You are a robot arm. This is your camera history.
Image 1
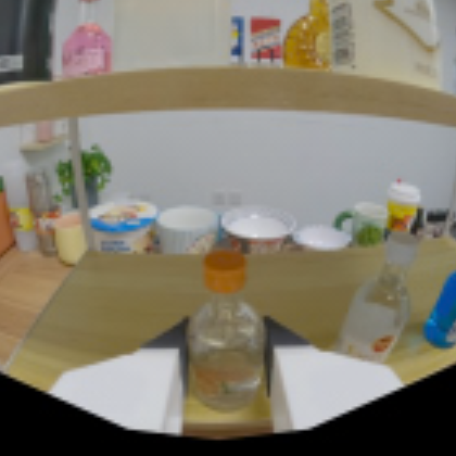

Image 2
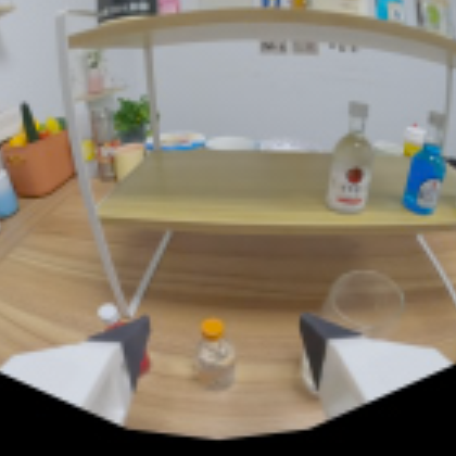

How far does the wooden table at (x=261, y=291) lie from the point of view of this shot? 38.8 centimetres or so.
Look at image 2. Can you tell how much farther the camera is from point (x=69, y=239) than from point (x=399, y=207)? 24.0 centimetres behind.
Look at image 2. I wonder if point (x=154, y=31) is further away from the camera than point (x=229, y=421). Nope
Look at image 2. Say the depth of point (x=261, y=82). About 177.5 centimetres from the camera.
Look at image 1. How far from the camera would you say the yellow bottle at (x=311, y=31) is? I'd say 16.3 centimetres.
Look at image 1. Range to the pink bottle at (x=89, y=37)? I'd say 15.6 centimetres.
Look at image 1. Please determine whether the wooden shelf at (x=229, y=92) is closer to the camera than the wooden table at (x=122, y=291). Yep
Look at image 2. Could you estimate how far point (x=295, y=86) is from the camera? 176.4 centimetres from the camera.
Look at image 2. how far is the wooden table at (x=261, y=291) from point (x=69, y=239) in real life Around 37.0 centimetres.
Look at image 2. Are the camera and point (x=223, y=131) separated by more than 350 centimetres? Nope
